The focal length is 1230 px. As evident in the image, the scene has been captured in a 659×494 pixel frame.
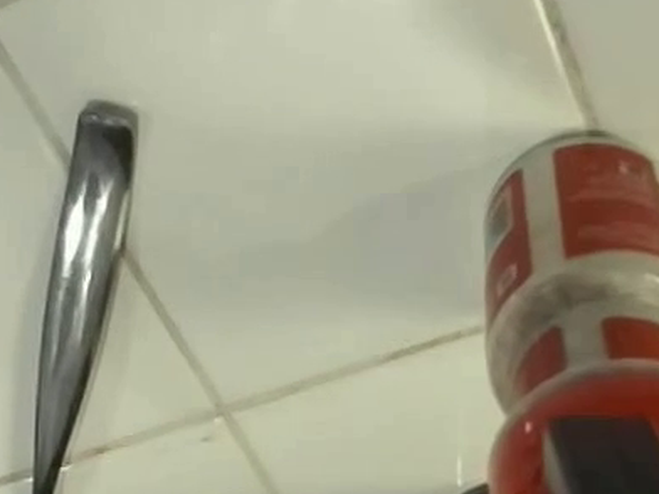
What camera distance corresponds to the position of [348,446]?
0.313 metres

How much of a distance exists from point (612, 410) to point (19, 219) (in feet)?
0.557

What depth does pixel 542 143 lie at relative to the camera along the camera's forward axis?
266 mm

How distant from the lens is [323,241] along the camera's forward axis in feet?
0.933

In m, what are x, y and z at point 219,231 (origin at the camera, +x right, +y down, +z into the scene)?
(-0.025, -0.003, 0.286)

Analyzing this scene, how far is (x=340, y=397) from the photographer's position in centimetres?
30.6

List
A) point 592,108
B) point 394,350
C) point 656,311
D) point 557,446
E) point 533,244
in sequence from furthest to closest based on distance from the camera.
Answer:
1. point 394,350
2. point 592,108
3. point 533,244
4. point 656,311
5. point 557,446

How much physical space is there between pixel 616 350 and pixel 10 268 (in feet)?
0.542

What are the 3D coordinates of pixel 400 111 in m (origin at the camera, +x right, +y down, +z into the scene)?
(0.015, -0.029, 0.267)

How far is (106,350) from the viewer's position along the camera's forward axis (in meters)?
0.307

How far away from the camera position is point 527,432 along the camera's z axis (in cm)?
17.7

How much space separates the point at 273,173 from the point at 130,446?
9.0 cm

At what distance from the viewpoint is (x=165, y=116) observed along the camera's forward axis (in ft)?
0.900

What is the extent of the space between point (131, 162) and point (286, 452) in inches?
3.43

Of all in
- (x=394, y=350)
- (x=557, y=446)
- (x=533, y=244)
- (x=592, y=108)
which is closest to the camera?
(x=557, y=446)

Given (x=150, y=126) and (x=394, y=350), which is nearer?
(x=150, y=126)

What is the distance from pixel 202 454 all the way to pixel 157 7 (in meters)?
0.118

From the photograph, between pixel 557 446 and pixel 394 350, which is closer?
pixel 557 446

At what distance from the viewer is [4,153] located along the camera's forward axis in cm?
28.3

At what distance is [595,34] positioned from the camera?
0.253 m

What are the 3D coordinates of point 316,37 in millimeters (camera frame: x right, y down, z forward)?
(-2, -43, 261)

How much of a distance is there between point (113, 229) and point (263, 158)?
0.039 m

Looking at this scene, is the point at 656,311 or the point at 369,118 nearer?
the point at 656,311
